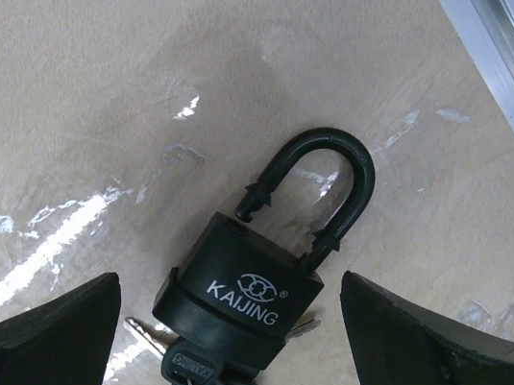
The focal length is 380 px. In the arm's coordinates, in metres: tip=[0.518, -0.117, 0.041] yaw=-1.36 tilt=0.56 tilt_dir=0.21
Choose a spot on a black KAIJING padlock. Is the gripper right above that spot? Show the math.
Black KAIJING padlock: at (239, 290)
Where the gripper would land: (229, 281)
Offset right in the picture ≈ 0.005 m
Offset up in the picture ≈ -0.002 m
Picture right, in the arm's axes = (cos(yaw), sin(yaw)) = (cos(-1.36), sin(-1.36)) = (0.209, -0.978)
Picture up, in the arm's axes = (-sin(yaw), cos(yaw)) = (0.978, 0.209)
Move = offset right × picture right + offset up × picture up = 0.005 × (0.209, -0.978) + (-0.002) × (0.978, 0.209) = (-0.001, -0.005) m
New position = tip + move = (0.518, -0.117) + (-0.001, -0.005) = (0.517, -0.122) m
Distance to move = √((-0.001)² + (-0.005)²) = 0.005 m
Lined up (within 0.02 m)? 0.005 < 0.02, so yes
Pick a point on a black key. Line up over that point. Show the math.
Black key: at (185, 362)
Where the gripper would land: (229, 281)
Offset right in the picture ≈ -0.019 m
Offset up in the picture ≈ -0.043 m
Picture right, in the arm's axes = (cos(yaw), sin(yaw)) = (cos(-1.36), sin(-1.36)) = (0.209, -0.978)
Picture up, in the arm's axes = (-sin(yaw), cos(yaw)) = (0.978, 0.209)
Move = offset right × picture right + offset up × picture up = -0.019 × (0.209, -0.978) + (-0.043) × (0.978, 0.209) = (-0.046, 0.010) m
New position = tip + move = (0.518, -0.117) + (-0.046, 0.010) = (0.472, -0.107) m
Distance to move = √((-0.046)² + 0.010²) = 0.047 m
Lined up to begin with (within 0.02 m)? 0.047 ≥ 0.02, so no
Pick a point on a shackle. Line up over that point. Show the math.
Shackle: at (335, 139)
Where the gripper would land: (229, 281)
Offset right in the picture ≈ 0.041 m
Offset up in the picture ≈ 0.054 m
Picture right, in the arm's axes = (cos(yaw), sin(yaw)) = (cos(-1.36), sin(-1.36)) = (0.209, -0.978)
Picture up, in the arm's axes = (-sin(yaw), cos(yaw)) = (0.978, 0.209)
Move = offset right × picture right + offset up × picture up = 0.041 × (0.209, -0.978) + 0.054 × (0.978, 0.209) = (0.061, -0.029) m
New position = tip + move = (0.518, -0.117) + (0.061, -0.029) = (0.579, -0.146) m
Distance to move = √(0.061² + (-0.029)²) = 0.068 m
Lined up to begin with (within 0.02 m)? 0.068 ≥ 0.02, so no
